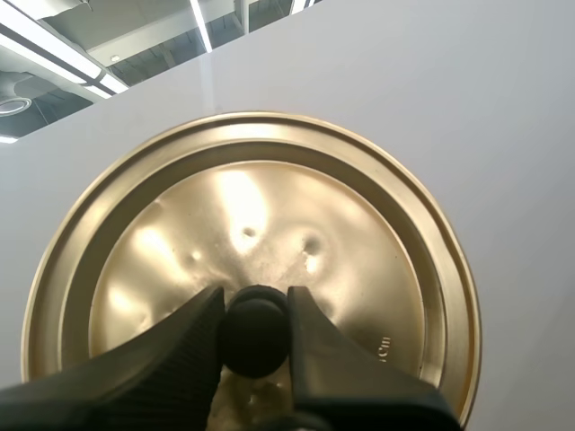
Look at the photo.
camera range to pixel 299,27 (mm): 368
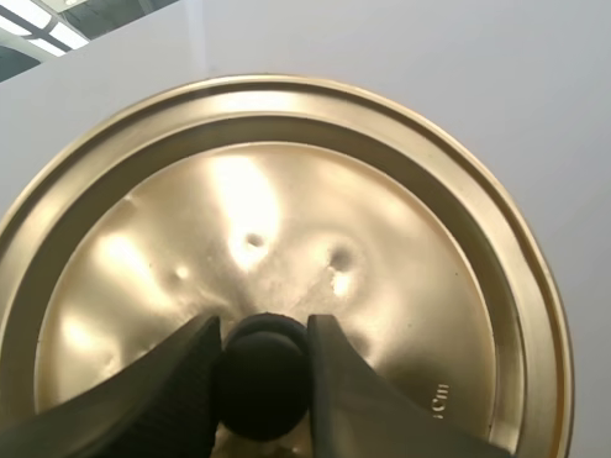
camera range to pixel 207,6 (mm): 357
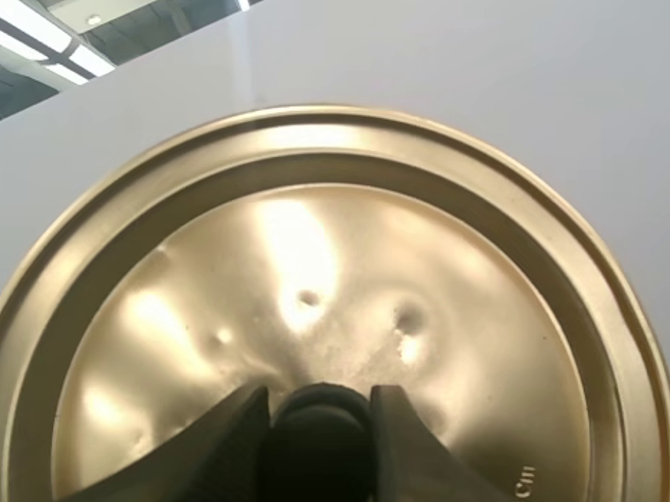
camera range to pixel 486,15 (mm): 374
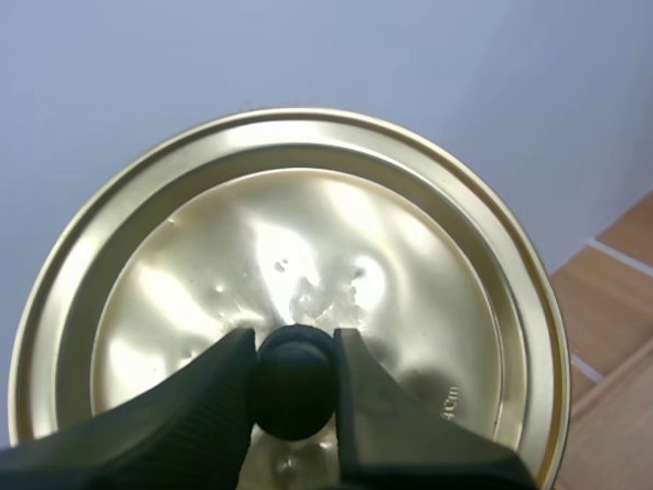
camera range to pixel 381,215 (mm): 156
